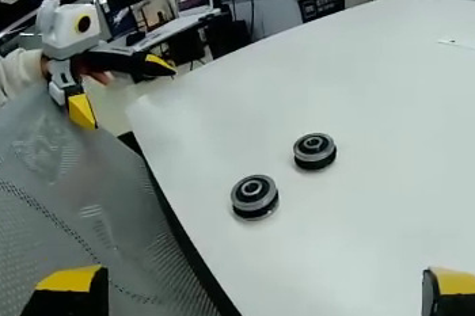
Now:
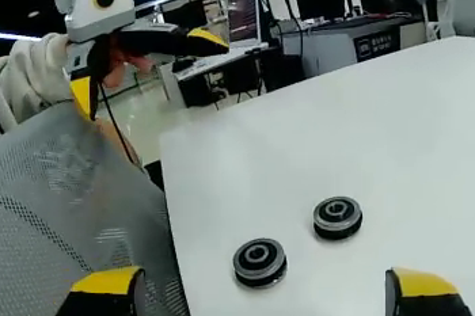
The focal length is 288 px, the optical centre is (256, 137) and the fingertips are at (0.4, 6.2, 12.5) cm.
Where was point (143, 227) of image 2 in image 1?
[125, 192]
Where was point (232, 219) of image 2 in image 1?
[216, 164]
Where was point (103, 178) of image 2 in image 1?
[83, 154]
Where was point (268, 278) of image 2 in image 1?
[263, 209]
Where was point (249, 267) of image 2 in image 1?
[245, 200]
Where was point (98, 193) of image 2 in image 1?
[80, 168]
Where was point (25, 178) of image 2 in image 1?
[15, 162]
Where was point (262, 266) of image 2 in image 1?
[257, 198]
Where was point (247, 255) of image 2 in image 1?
[243, 190]
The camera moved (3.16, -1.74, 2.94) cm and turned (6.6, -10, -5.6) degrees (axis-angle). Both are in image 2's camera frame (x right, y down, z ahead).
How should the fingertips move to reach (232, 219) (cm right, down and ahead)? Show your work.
Same point in image 1: (216, 164)
Lens distortion: small
Corrected for the turn = (216, 164) rotated by (-6.6, 10, 5.6) degrees = (262, 196)
Parallax in x = 262 - 232 = 30 px
Pixels from centre = 262 - 256 = 6 px
Depth = (focal length * move right - pixels from centre * move ahead) / parallax = (288 * 3.16 - 6 * 2.94) / 30 = (910.08 - 17.64) / 30 = 892.44 / 30 = 29.7 cm
Right of the camera: about -2.6 cm
Down from the camera: about 8.7 cm
From the fingertips = (right, down, depth) - fingertips = (-2.6, 8.7, 29.7) - (0.4, 6.2, 12.5) = (-3.0, 2.5, 17.2) cm
Would closing now pinch that exact spot? no
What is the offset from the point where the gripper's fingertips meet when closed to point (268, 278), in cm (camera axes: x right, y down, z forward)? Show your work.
Same point in image 1: (263, 209)
Lens distortion: noticeable, but triangulation still works here
Corrected for the turn = (263, 209) rotated by (-6.6, 10, 5.6) degrees = (306, 250)
Parallax in x = 306 - 268 = 38 px
Pixels from centre = 306 - 256 = 50 px
Depth = (focal length * move right - pixels from centre * move ahead) / parallax = (288 * 3.16 - 50 * 2.94) / 38 = (910.08 - 147) / 38 = 763.08 / 38 = 20.1 cm
Right of the camera: about 0.8 cm
Down from the camera: about 10.8 cm
From the fingertips = (right, down, depth) - fingertips = (0.8, 10.8, 20.1) - (0.4, 6.2, 12.5) = (0.4, 4.6, 7.6) cm
Would closing now pinch that exact spot? no
